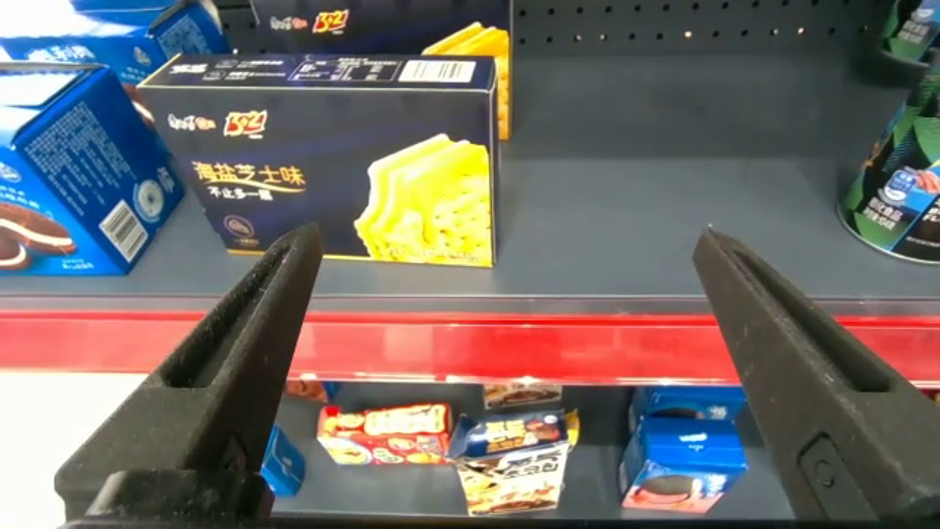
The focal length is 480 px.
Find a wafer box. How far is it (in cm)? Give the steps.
Pixel: (331, 155)
Edges: (176, 160), (497, 160)
Size in the image = 497 - 176 = 321 px
Actual size ~ 15.8 cm
Distance from the camera = focal length * actual size / size in the image = 480 * 15.8 / 321 = 23.6 cm
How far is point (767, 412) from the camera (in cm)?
9.2
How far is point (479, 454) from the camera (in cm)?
45.8
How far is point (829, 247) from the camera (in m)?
0.268
